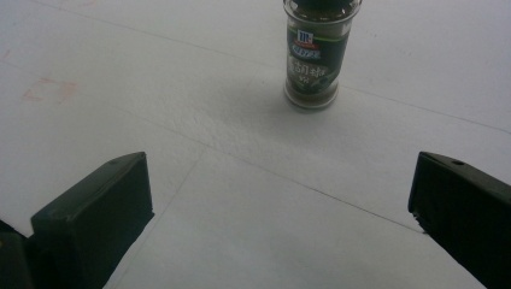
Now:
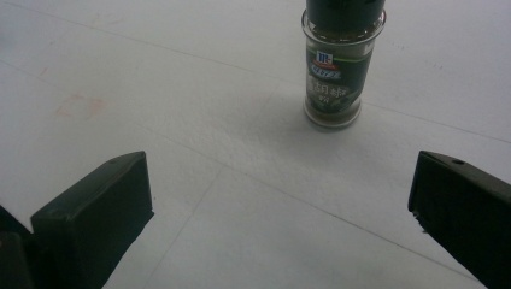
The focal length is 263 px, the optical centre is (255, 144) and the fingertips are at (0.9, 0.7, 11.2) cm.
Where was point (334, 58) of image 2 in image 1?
[314, 37]
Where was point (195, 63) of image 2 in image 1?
[175, 47]
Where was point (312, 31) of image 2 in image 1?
[293, 11]
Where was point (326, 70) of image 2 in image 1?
[307, 50]
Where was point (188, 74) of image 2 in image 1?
[167, 57]
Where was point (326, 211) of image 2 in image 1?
[306, 185]
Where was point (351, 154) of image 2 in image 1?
[330, 133]
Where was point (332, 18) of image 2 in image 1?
out of view
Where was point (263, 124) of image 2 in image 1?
[244, 106]
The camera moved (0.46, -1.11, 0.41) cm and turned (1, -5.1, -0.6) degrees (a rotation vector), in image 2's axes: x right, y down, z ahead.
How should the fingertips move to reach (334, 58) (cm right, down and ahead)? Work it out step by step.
Match in image 1: (314, 37)
Lens distortion: small
Without the rotation = (314, 37) rotated by (-1, 5.1, 0.6) degrees = (340, 41)
Parallax in y = 41 - 58 = -17 px
Pixels from centre = 41 - 144 = -103 px
Depth = (focal length * move down - pixels from centre * move ahead) / parallax = (263 * (-1.11) - (-103) * 0.41) / (-17) = (-291.93 - (-42.23)) / (-17) = -249.7 / (-17) = 14.7 cm
Right of the camera = (x - centre x) * depth / focal length = (334 - 255) * 14.7 / 263 = 4.4 cm
Down from the camera = (y - centre y) * depth / focal length = (58 - 144) * 14.7 / 263 = -4.8 cm
From the fingertips = (right, down, depth) - fingertips = (4.4, -4.8, 14.7) - (0.9, 0.7, 11.2) = (3.5, -5.5, 3.5) cm
Would the fingertips close on that exact spot? no
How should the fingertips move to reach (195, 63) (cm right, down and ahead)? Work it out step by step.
Match in image 1: (175, 47)
Lens distortion: small
Without the rotation = (175, 47) rotated by (-1, 5.1, 0.6) degrees = (201, 54)
Parallax in y = 54 - 63 = -9 px, too small to triangulate
Depth by eye ~ 26.3 cm
Right of the camera = (x - centre x) * depth / focal length = (195 - 255) * 26.3 / 263 = -6.0 cm
Down from the camera = (y - centre y) * depth / focal length = (63 - 144) * 26.3 / 263 = -8.1 cm
From the fingertips = (right, down, depth) - fingertips = (-6.0, -8.1, 26.3) - (0.9, 0.7, 11.2) = (-6.9, -8.8, 15.1) cm
Would the fingertips close on that exact spot? no
